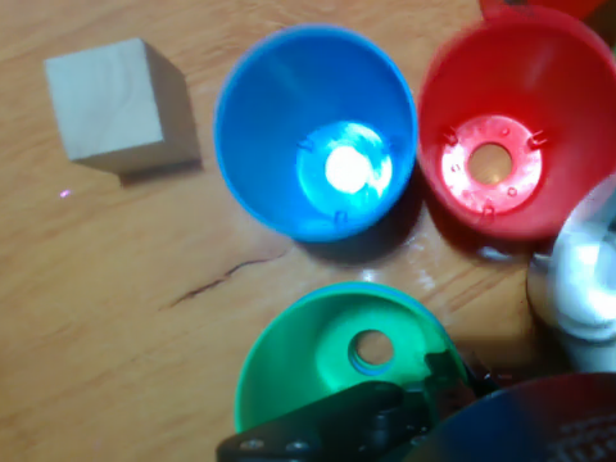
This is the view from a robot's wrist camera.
**Not the pixel distance, the real one: how far is the small wooden cube near (118, 87) from the blue cup near (315, 123) in centimetres?**
9.3 cm

**distance from camera to the small wooden cube near (118, 87) in centimetres?**
26.4 cm

**The small wooden cube near (118, 87) less wide than 4 cm? Yes or no?**
no

**Please tell me the depth of the blue cup near (315, 123) as seen from the camera. Measure in centimetres.**
29.8 cm

